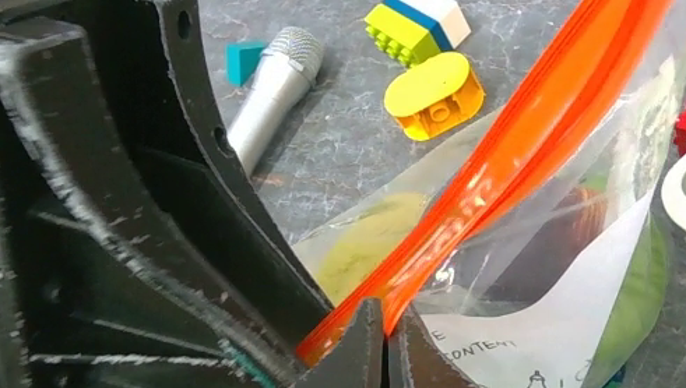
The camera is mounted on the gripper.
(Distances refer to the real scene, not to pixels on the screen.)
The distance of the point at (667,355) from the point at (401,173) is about 20.8 centimetres.
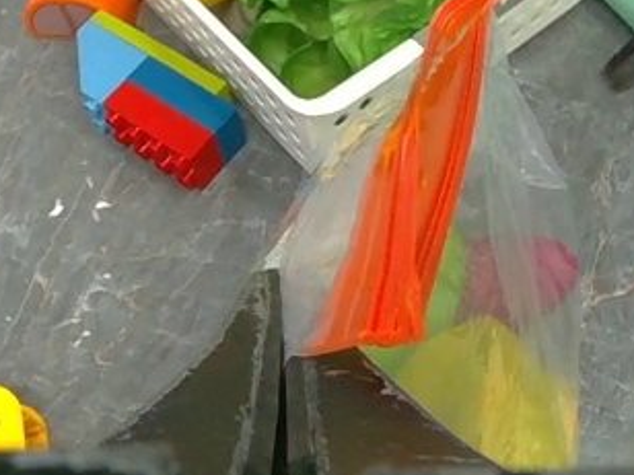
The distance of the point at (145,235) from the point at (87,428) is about 10.2 centimetres.
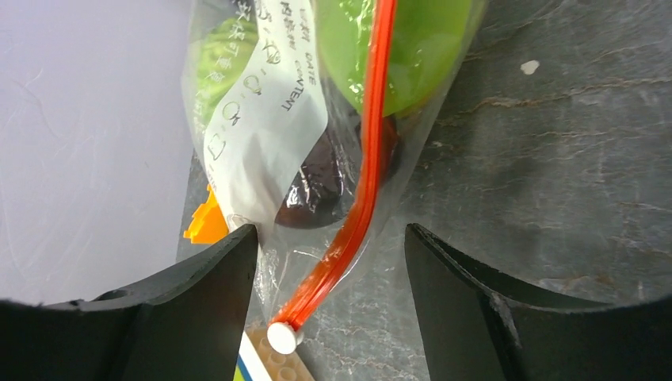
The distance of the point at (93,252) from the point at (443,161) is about 56.0 centimetres.
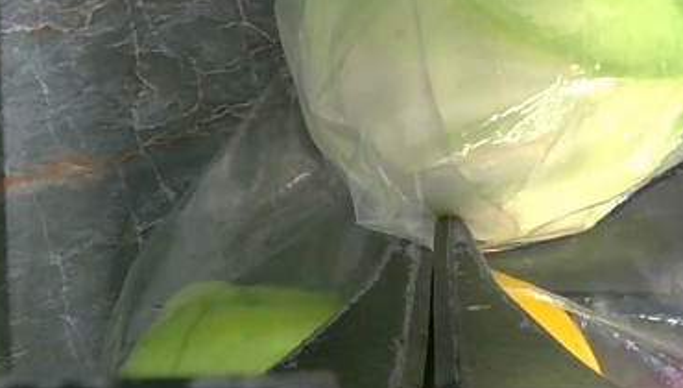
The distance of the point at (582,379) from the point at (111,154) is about 14.1 centimetres.
